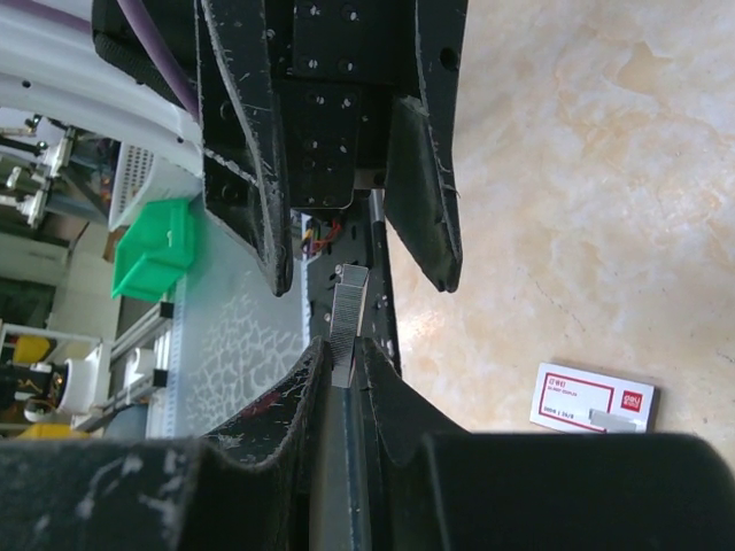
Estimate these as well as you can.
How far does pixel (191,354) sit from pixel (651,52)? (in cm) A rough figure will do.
Estimated: 69 centimeters.

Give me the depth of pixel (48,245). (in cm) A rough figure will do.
I'd estimate 464 centimeters.

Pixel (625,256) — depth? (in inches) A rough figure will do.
It's roughly 12 inches from the lens.

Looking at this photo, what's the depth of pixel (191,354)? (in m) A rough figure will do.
That's 0.76 meters.

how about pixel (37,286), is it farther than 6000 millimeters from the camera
no

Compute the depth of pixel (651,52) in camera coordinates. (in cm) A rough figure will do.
Somewhere near 32 centimeters.

